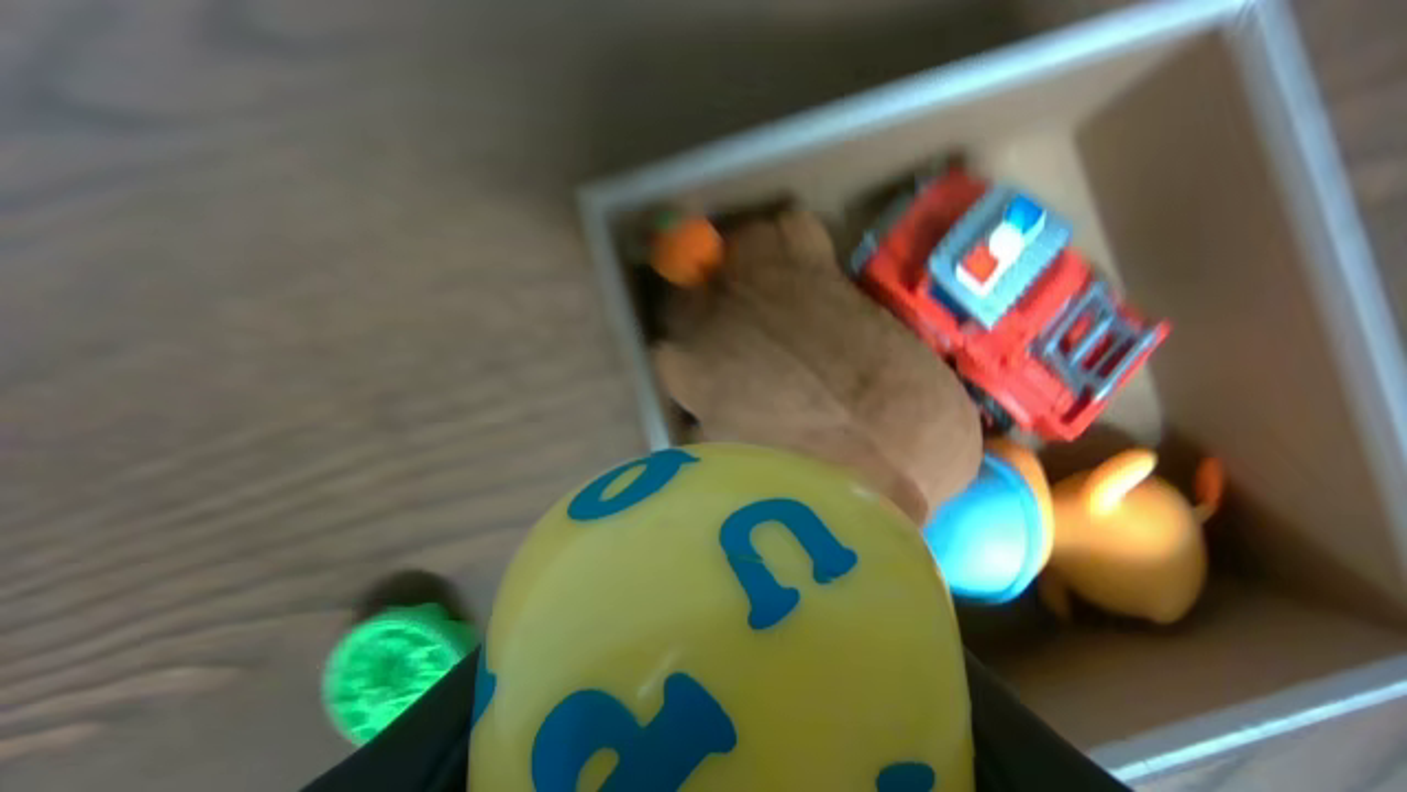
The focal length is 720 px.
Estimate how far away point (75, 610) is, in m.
0.292
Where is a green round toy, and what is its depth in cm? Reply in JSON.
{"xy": [407, 645], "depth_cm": 26.3}
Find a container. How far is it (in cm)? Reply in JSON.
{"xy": [1146, 113], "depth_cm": 23.0}
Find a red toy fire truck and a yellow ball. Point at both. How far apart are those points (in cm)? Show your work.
Red toy fire truck: pixel (970, 265), depth: about 20.9 cm
Yellow ball: pixel (726, 650), depth: about 6.2 cm
Difference in the image plane: about 9.7 cm
Depth difference = 20.9 - 6.2 = 14.7 cm
Straight-line distance = sqrt(difference in the image plane^2 + depth difference^2) = sqrt(9.7^2 + 14.7^2) = 17.6 cm
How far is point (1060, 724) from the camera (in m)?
0.209
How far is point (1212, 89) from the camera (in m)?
0.198
